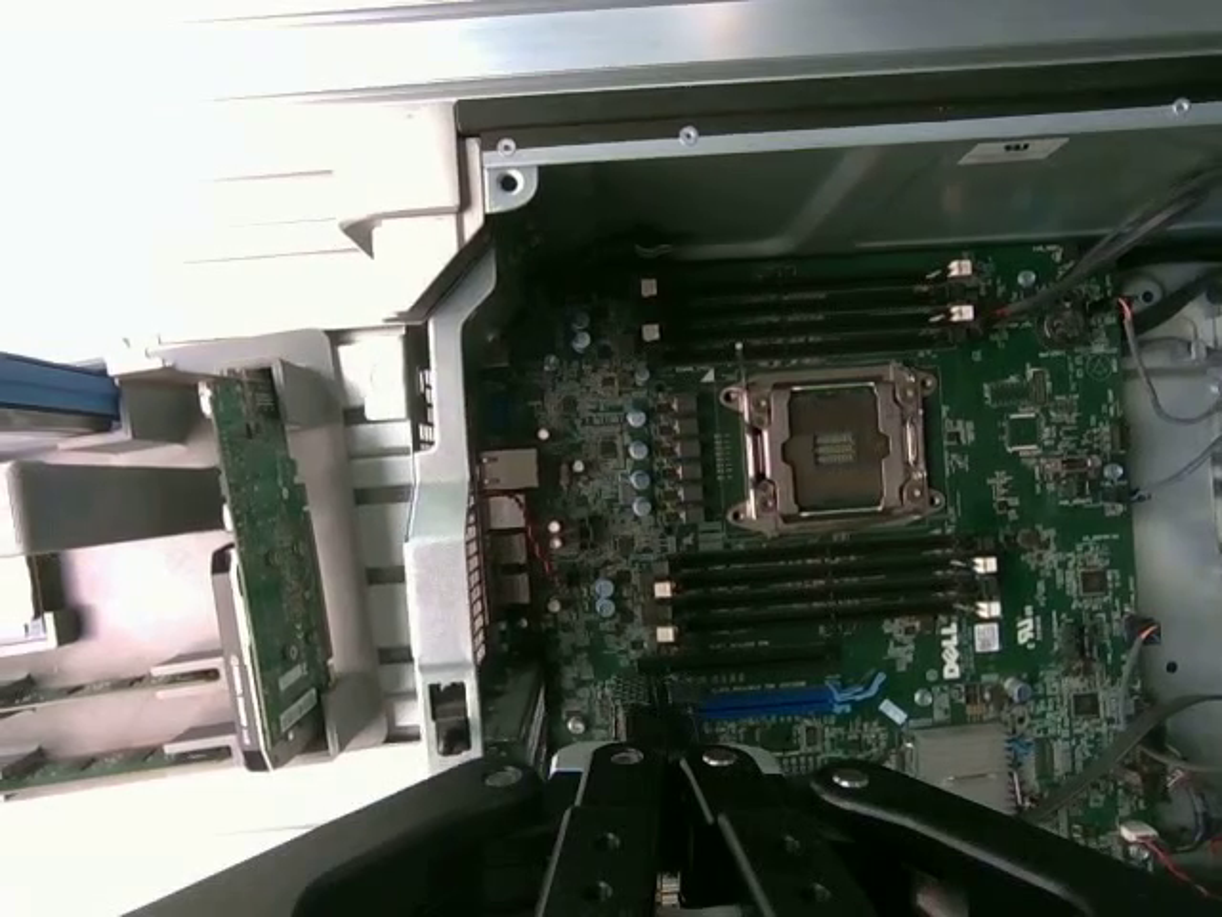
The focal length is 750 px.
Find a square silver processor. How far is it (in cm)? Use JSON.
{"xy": [833, 434], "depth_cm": 35.2}
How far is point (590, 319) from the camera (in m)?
0.35
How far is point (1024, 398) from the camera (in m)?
0.35
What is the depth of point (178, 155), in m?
0.37
